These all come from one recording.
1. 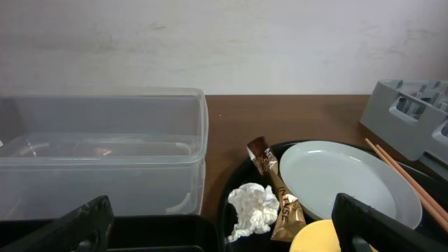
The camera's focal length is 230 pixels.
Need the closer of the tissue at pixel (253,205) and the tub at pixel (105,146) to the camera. The tissue
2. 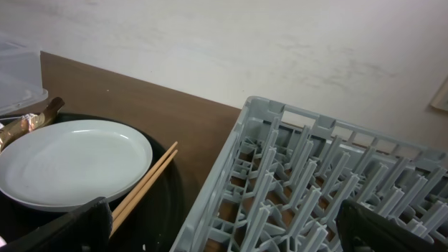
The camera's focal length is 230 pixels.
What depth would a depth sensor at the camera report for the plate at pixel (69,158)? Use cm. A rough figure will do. 33 cm
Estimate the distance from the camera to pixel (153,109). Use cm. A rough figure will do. 54 cm
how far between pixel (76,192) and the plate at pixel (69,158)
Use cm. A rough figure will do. 7 cm
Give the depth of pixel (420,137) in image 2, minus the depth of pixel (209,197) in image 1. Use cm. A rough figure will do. 24 cm
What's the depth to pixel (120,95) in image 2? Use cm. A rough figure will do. 56 cm
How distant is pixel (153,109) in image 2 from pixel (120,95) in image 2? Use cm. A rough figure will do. 10 cm
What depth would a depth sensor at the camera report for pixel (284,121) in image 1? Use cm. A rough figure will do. 53 cm
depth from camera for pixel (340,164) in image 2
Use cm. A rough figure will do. 37 cm
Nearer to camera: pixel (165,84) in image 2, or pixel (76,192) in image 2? Pixel (76,192) in image 2
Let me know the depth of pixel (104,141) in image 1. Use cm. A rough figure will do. 41 cm
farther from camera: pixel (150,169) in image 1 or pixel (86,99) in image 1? Pixel (86,99) in image 1
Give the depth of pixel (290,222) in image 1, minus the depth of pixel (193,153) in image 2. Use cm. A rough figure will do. -16 cm
